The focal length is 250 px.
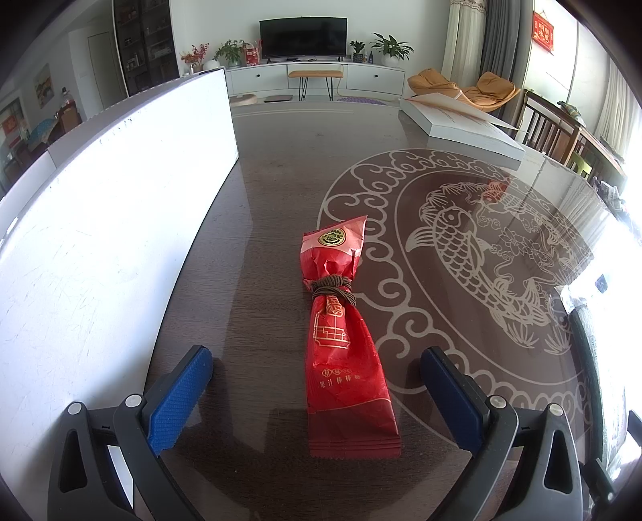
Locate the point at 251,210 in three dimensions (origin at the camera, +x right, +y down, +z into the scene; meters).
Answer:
(-0.048, -0.051, 0.178)

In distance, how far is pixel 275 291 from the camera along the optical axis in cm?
13.7

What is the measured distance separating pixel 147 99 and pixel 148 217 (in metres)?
0.065

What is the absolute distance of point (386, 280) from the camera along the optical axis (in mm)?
142

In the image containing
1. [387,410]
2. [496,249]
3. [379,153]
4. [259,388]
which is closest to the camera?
[387,410]

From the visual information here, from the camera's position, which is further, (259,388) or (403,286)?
(403,286)

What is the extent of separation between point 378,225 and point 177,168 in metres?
0.140

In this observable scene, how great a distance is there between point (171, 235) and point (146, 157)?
5.2 centimetres

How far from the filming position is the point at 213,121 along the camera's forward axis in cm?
15.6

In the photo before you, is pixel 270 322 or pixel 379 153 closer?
pixel 270 322

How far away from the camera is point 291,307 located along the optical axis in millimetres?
132

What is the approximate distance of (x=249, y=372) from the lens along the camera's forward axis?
0.111 m

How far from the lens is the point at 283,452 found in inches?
3.51

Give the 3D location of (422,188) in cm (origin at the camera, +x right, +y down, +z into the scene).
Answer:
(9.7, -8.1, 19.9)

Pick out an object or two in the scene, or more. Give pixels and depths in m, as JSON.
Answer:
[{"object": "flat white box", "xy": [462, 128], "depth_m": 0.267}, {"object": "tall white box wall", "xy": [112, 225], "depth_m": 0.077}, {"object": "dark table", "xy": [462, 241], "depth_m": 0.162}, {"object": "red snack packet", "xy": [345, 333], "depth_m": 0.097}]

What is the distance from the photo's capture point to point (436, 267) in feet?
0.485

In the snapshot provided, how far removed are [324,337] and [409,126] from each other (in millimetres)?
351

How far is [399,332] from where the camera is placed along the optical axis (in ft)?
0.402
